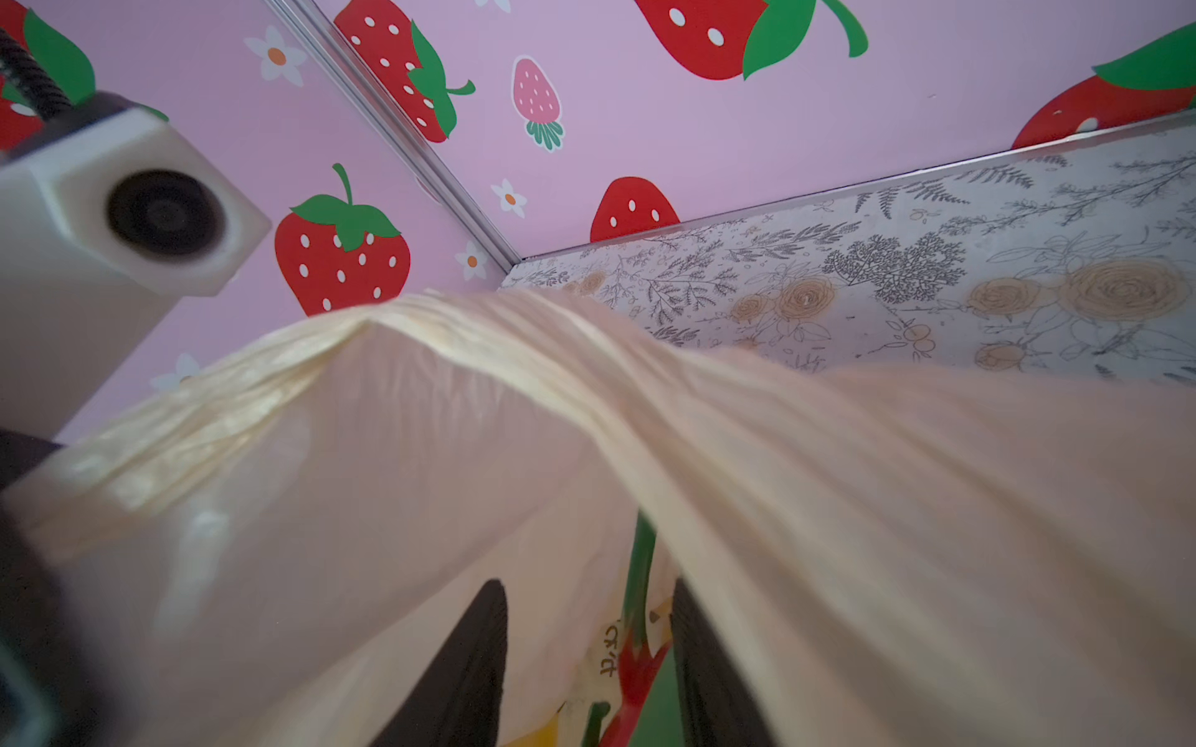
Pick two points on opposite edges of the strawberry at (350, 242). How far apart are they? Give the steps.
Physical span ≈ 16.2 cm
Edges: (293, 292), (383, 214)
Apparent span = √((383 − 293)² + (292 − 214)²) = 119 px
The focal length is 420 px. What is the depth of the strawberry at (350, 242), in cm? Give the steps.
Distance from the camera = focal length × physical span / apparent span = 420 × 16.2 / 119 = 57.2 cm
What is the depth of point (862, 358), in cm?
25.9
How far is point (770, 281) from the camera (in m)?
0.345
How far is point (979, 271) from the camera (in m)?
0.250
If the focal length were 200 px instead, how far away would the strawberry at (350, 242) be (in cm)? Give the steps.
Distance from the camera = focal length × physical span / apparent span = 200 × 16.2 / 119 = 27.2 cm
